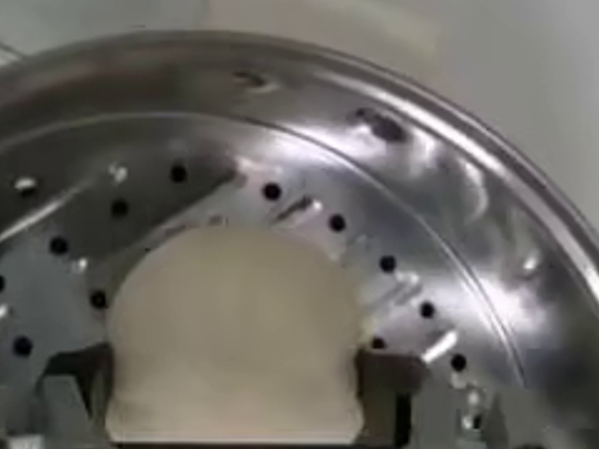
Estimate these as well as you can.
- closer to camera: point (171,3) or point (595,211)?
1) point (171,3)
2) point (595,211)
- 1) point (171,3)
- Not the pixel distance, the real one: how far is point (96,164) from point (565,26)?
1) 3790 mm
2) 1726 mm
3) 786 mm
4) 358 mm
- 4) 358 mm
- What's the z-distance of point (565,26) from the camera?
1) 345 mm
2) 802 mm
3) 227 mm
4) 526 mm
- 4) 526 mm
- Estimate the camera's range to point (547,294).
1) 264 mm
2) 173 mm
3) 113 mm
- 1) 264 mm
- Depth reading at point (387,279)?
1) 300 mm
2) 150 mm
- 1) 300 mm
- Could you estimate how far point (432,317) is from the camera?
1) 621 mm
2) 300 mm
3) 2662 mm
4) 1285 mm
- 2) 300 mm
